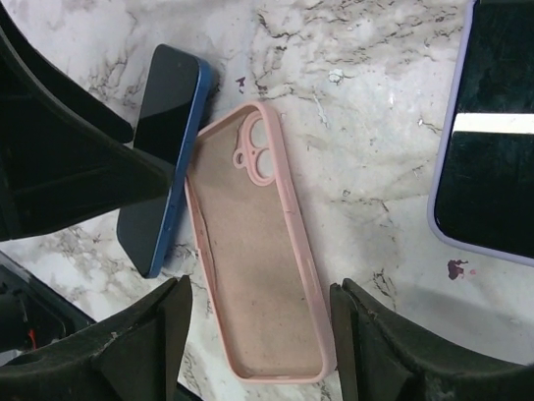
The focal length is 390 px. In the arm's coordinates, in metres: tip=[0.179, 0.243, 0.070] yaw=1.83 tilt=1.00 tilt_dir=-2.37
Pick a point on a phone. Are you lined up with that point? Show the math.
Phone: at (180, 83)
Where the gripper would land, going straight down: (336, 272)
Error right in the picture: about -0.090 m
Error up in the picture: about 0.110 m
Picture right, in the arm's axes = (cos(yaw), sin(yaw)) = (cos(1.83), sin(1.83)) = (-0.256, 0.967)
Picture up, in the arm's axes = (-sin(yaw), cos(yaw)) = (-0.967, -0.256)
Move = error right * picture right + error up * picture up = -0.090 * (-0.256, 0.967) + 0.110 * (-0.967, -0.256) = (-0.083, -0.115) m
Goal = tip + move = (0.179, 0.243) + (-0.083, -0.115) = (0.096, 0.128) m
Distance to move = sqrt((-0.083)^2 + (-0.115)^2) = 0.142 m
Lined up (within 0.02 m)? 0.142 >= 0.02, so no
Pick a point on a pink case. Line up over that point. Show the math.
Pink case: at (267, 299)
Where the gripper would land, going straight down: (336, 272)
Error right in the picture: about -0.045 m
Error up in the picture: about -0.018 m
Picture right, in the arm's axes = (cos(yaw), sin(yaw)) = (cos(1.83), sin(1.83)) = (-0.256, 0.967)
Picture up, in the arm's axes = (-sin(yaw), cos(yaw)) = (-0.967, -0.256)
Move = error right * picture right + error up * picture up = -0.045 * (-0.256, 0.967) + (-0.018) * (-0.967, -0.256) = (0.029, -0.039) m
Goal = tip + move = (0.179, 0.243) + (0.029, -0.039) = (0.208, 0.204) m
Distance to move = sqrt(0.029^2 + (-0.039)^2) = 0.049 m
Already lined up (within 0.02 m)? 0.049 >= 0.02, so no
